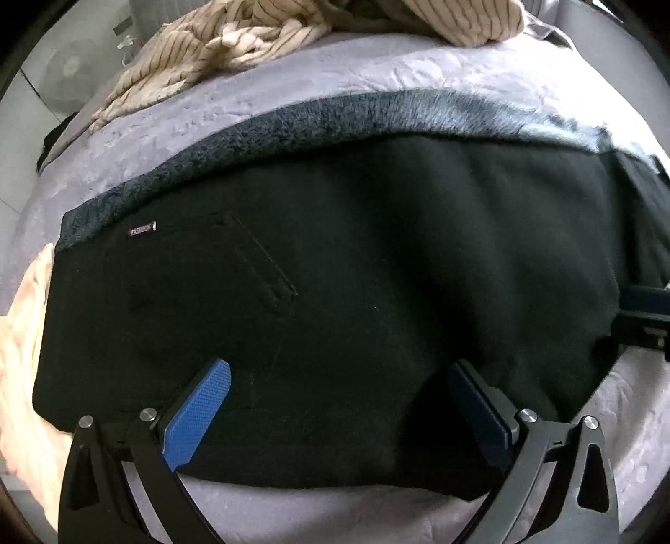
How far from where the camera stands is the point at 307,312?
10.3 centimetres

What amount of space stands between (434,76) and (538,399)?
0.781ft

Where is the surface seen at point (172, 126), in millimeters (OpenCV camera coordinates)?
(-146, -141, 160)

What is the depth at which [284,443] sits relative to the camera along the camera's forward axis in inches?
3.46

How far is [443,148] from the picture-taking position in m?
0.123

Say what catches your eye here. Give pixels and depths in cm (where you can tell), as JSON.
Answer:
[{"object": "grey patterned lining strip", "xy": [293, 121]}, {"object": "striped cream garment", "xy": [251, 42]}, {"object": "small maroon label", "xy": [141, 229], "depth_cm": 12.1}, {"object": "lilac bedspread", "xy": [293, 515]}, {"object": "fan", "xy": [69, 67]}, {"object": "peach cloth", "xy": [21, 335]}]

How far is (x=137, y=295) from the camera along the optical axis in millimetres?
107

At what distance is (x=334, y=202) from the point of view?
0.377ft

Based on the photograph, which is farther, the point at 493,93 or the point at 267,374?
the point at 493,93

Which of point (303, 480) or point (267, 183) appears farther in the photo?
point (267, 183)

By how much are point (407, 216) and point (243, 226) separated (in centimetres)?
7.7

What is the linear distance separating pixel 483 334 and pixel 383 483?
7.7 centimetres

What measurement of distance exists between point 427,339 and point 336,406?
44mm

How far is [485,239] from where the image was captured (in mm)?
104

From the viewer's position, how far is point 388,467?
8.4 cm

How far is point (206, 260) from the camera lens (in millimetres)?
110

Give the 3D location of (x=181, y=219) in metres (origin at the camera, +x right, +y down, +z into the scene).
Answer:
(-0.086, -0.036, 0.120)

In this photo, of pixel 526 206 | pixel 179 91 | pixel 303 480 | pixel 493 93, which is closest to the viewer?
pixel 303 480
